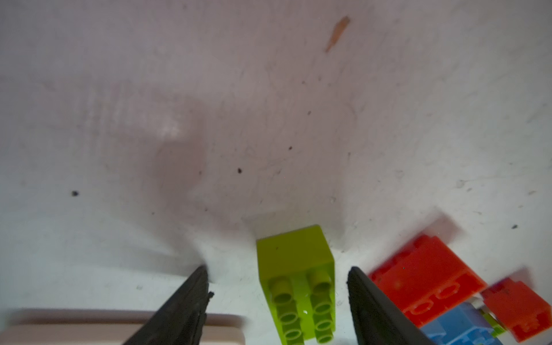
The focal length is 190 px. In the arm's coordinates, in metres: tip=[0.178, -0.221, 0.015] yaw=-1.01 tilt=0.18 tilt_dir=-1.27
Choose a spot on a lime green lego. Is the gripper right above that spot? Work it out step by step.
Lime green lego: at (295, 269)
Where the gripper would land: (276, 281)
Gap right in the picture ≈ 0.006 m
Gap up in the picture ≈ 0.020 m
Picture right, in the arm's axes = (cos(yaw), sin(yaw)) = (cos(-1.01), sin(-1.01)) = (0.532, -0.847)
Picture up, in the arm's axes = (-sin(yaw), cos(yaw)) = (0.847, 0.532)
Move = gap right · picture right + gap up · picture up = 0.006 · (0.532, -0.847) + 0.020 · (0.847, 0.532) = (0.020, 0.006) m
Target = tip + move = (0.178, -0.221) + (0.020, 0.006) = (0.198, -0.215) m
Distance to move = √(0.020² + 0.006²) = 0.021 m
Lined up (within 0.02 m)? 0.021 ≥ 0.02, so no
